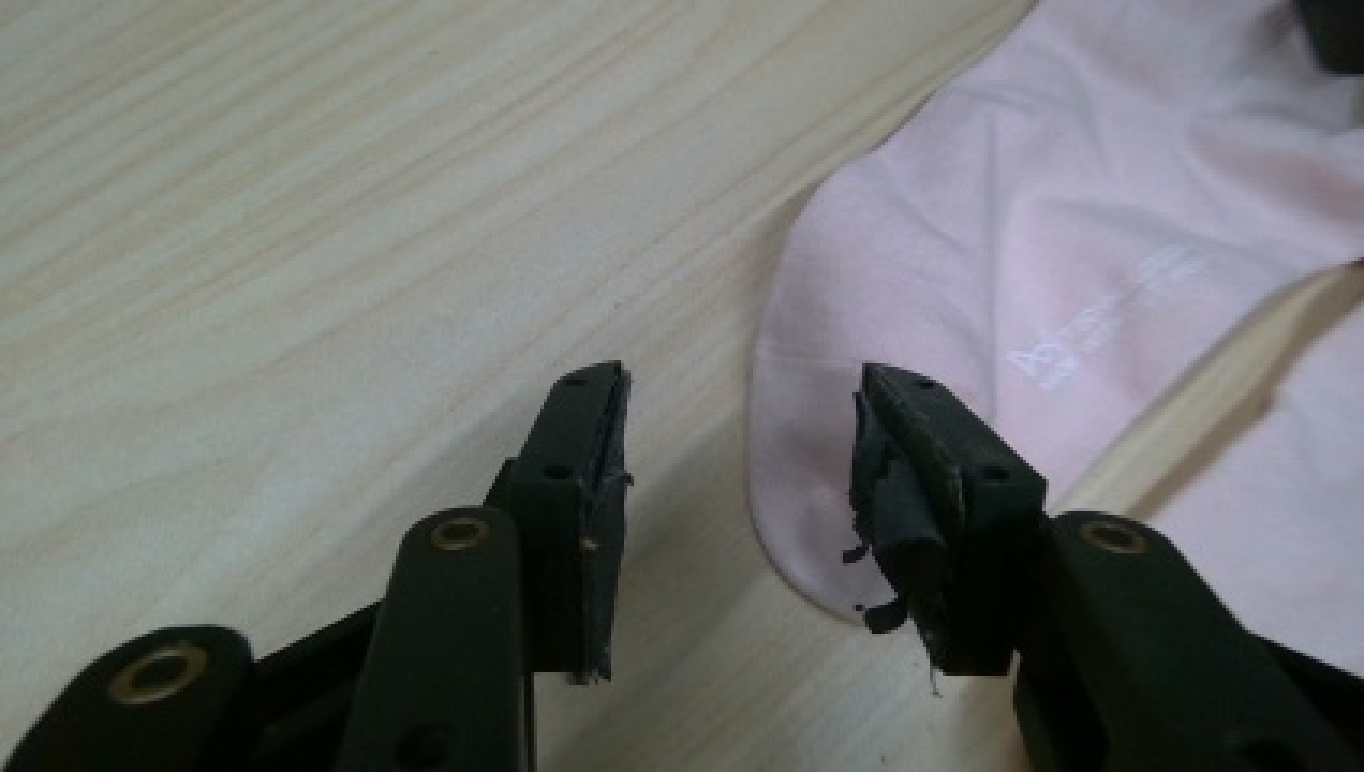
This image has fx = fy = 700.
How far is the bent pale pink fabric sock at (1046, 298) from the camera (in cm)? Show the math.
Real size ≈ 7.5 cm
Edge pixels: (908, 128), (1138, 410)
Size in the image = sqrt((1138 - 908)^2 + (410 - 128)^2) = 364 px
Depth = focal length * real size / size in the image = 700 * 7.5 / 364 = 14.4 cm
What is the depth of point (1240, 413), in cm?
14.0
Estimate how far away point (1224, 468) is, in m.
0.136
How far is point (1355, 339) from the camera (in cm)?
14.4
